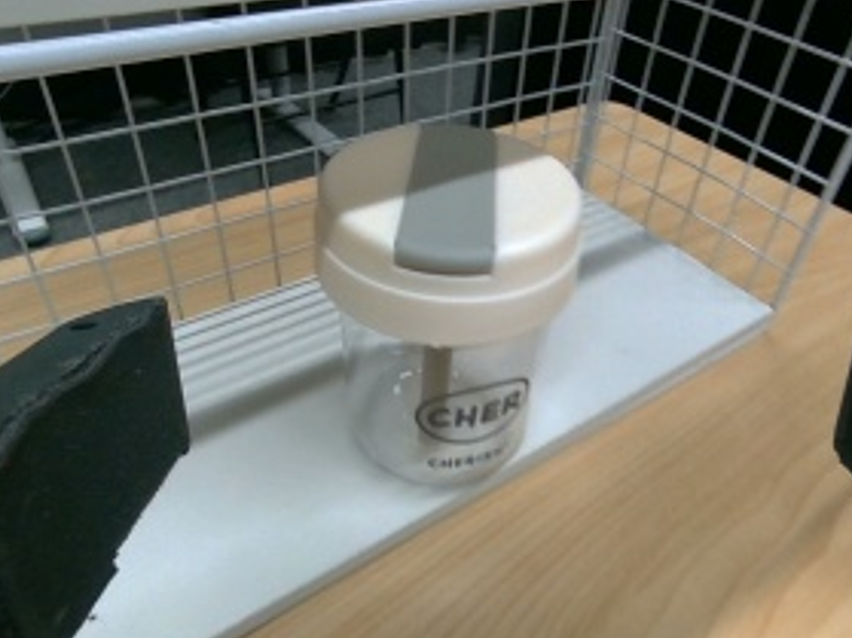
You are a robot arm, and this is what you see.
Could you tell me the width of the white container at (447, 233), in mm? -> ~63 millimetres.
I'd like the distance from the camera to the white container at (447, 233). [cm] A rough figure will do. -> ~17 centimetres.
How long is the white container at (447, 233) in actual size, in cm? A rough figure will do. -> ~12 centimetres.
